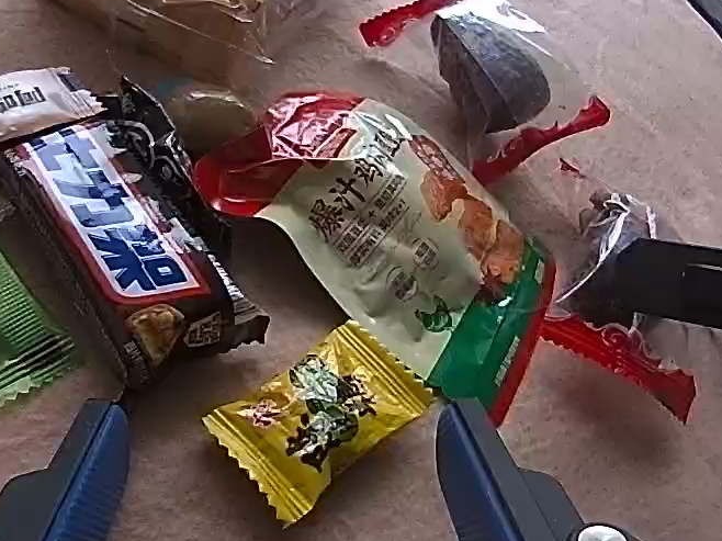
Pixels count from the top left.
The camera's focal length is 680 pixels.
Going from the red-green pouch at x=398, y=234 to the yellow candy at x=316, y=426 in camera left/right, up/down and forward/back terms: 2 cm left, 4 cm down and 4 cm back.
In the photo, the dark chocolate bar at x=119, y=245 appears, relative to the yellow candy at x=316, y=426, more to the left.
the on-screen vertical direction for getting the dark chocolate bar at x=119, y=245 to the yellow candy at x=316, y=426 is down
